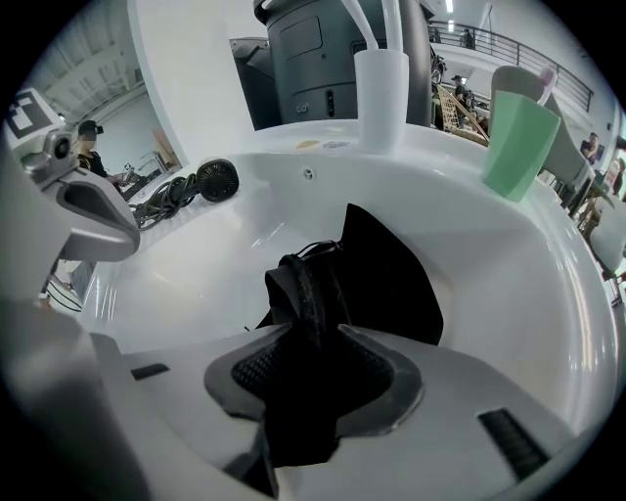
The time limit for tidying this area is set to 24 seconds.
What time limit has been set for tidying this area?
The time limit is 24 seconds.
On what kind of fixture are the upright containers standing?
The rim of a white sink
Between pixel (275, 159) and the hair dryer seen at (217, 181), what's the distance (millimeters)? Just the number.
106
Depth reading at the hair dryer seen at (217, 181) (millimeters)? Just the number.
204
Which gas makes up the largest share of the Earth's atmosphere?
Nitrogen
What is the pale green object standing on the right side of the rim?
A cup
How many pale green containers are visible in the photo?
One
